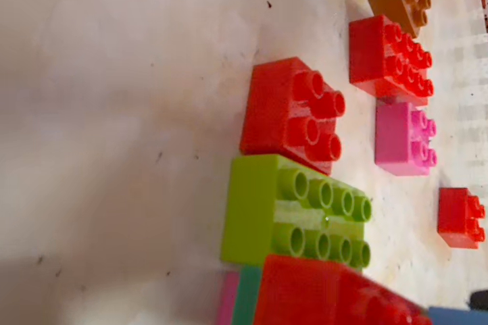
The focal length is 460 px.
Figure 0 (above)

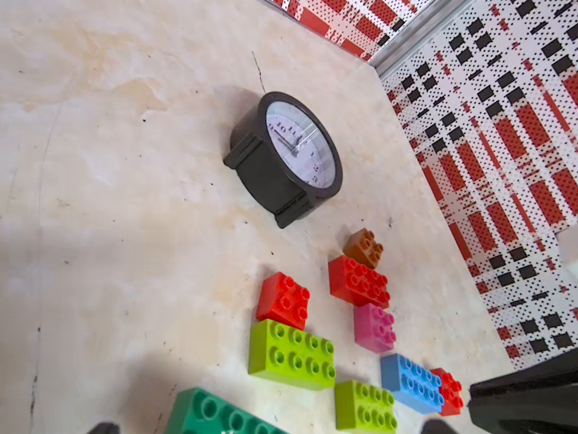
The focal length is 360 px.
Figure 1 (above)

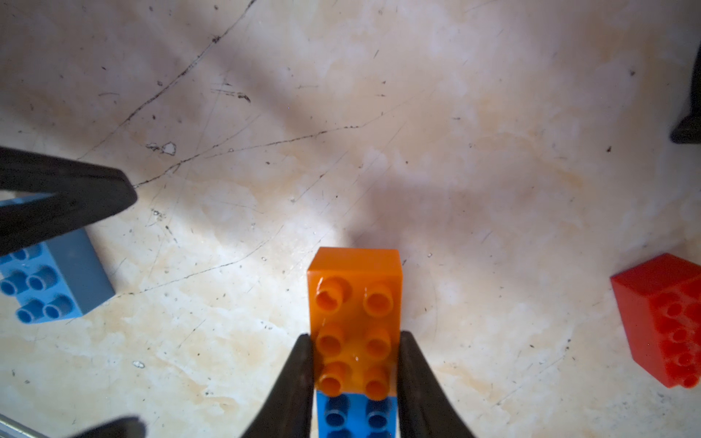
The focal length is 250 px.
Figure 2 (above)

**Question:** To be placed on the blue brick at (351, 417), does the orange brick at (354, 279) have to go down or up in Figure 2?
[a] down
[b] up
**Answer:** [a]

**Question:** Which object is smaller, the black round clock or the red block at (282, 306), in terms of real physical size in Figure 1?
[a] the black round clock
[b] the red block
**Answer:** [b]

